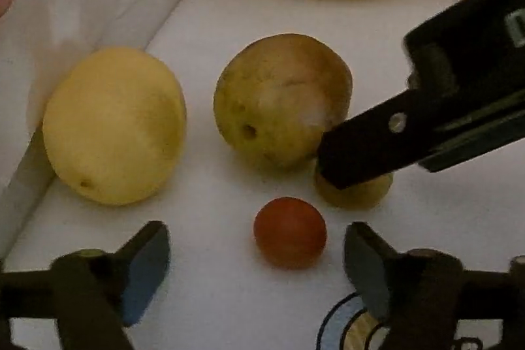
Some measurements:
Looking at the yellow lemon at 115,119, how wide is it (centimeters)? roughly 5.1 cm
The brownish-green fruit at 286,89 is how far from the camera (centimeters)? Approximately 17.0 cm.
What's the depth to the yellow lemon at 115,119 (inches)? It's 6.3 in away.
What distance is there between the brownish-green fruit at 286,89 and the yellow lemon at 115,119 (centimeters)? Around 6.0 cm.
